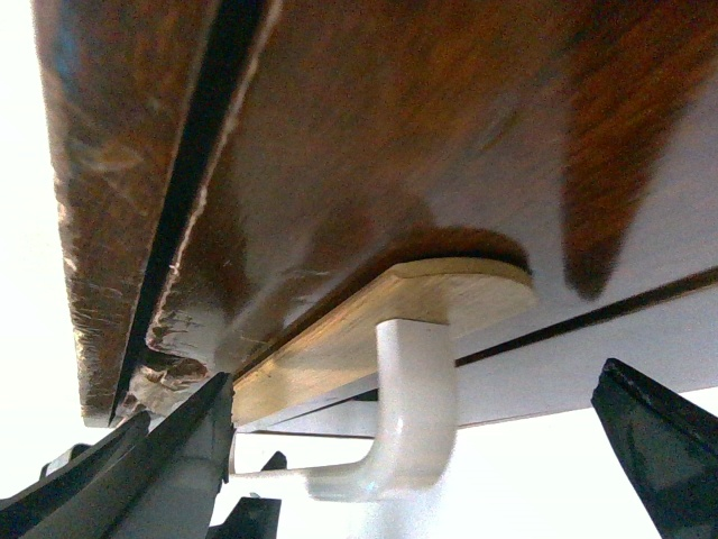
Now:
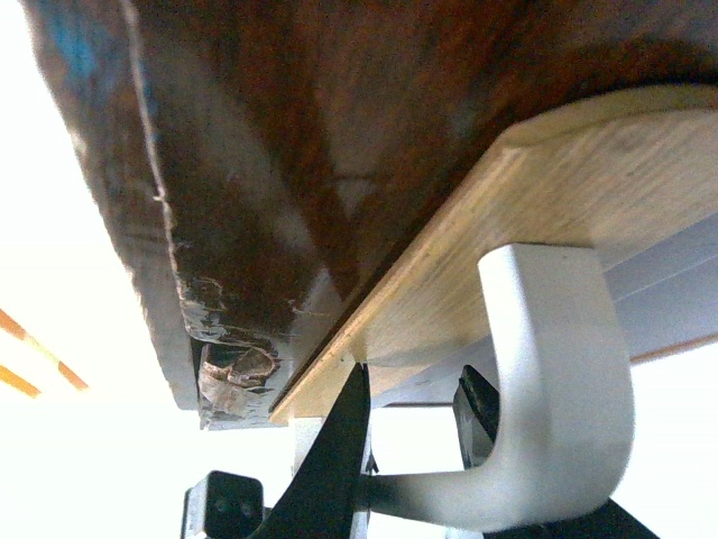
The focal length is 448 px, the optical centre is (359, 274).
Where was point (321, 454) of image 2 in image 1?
on the gripper
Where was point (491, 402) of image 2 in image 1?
on the gripper
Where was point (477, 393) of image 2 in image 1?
on the gripper
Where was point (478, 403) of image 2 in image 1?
on the gripper
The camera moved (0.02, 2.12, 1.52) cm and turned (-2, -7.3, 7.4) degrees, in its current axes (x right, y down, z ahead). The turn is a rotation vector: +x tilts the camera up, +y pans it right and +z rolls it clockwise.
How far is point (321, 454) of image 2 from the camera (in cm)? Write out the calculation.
Match in image 1: it moves with the camera, so can't triangulate
Depth by eye ~ 7.1 cm
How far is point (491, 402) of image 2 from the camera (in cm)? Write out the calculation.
Match in image 1: it moves with the camera, so can't triangulate
Depth by eye ~ 8.2 cm
